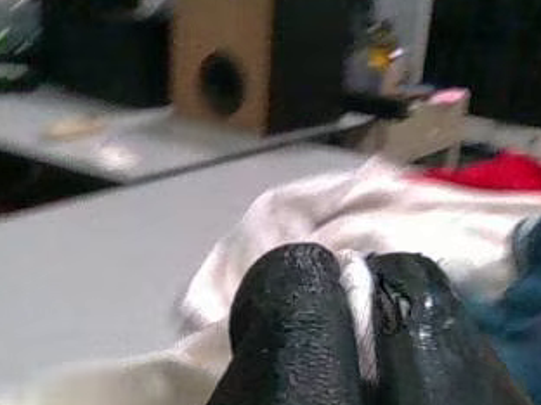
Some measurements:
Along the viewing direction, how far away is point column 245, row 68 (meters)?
1.116 m
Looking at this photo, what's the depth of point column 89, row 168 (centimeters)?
89.9 cm
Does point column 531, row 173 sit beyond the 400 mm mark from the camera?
yes
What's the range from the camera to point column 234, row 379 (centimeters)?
6.7 cm
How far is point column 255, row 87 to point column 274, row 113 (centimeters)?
5.1 cm
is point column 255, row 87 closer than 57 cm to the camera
no
